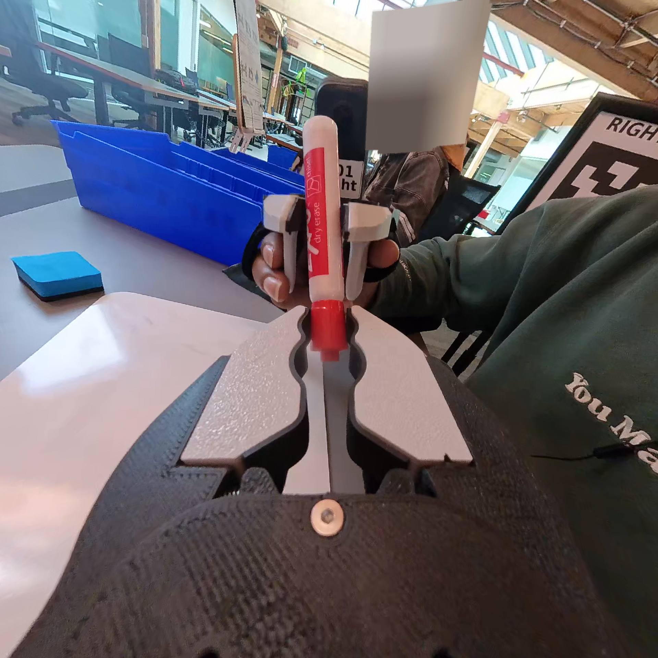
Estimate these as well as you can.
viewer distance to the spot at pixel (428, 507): 51 mm
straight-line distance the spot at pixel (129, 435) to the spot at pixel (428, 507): 208 mm
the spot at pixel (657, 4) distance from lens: 3169 mm
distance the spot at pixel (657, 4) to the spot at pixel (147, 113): 5921 mm
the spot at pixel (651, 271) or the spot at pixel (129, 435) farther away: the spot at pixel (651, 271)
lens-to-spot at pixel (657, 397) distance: 192 mm
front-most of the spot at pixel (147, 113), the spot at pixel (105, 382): the spot at pixel (105, 382)
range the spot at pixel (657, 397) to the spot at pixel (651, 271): 113 mm
